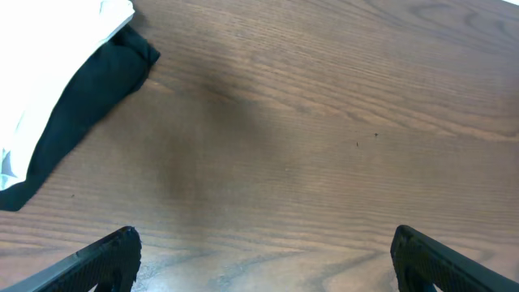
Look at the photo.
Question: Move the jaws to point at the white garment seen at [57, 31]: how far each way, in centimetres? No need to be exact.
Answer: left by 18, up by 6

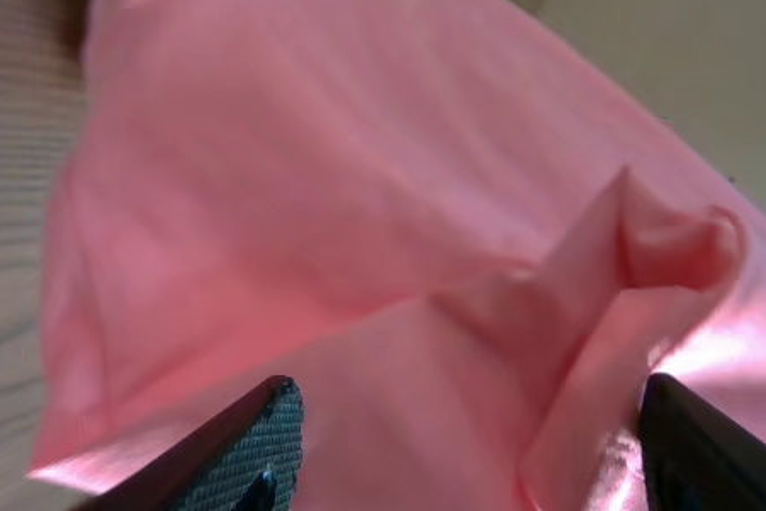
Question: Move the jaws to point at the pink fabric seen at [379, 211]: how far each way, in centimetres? No need to be exact.
Answer: left by 2, up by 1

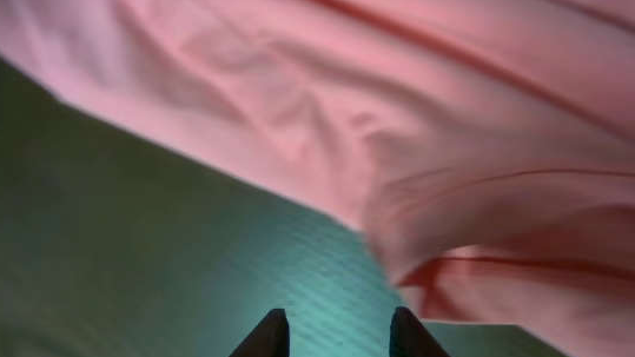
Question: Move the jaws to point at the pink fabric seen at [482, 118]: how far each way, in centimetres? No need to be exact.
Answer: right by 5, up by 4

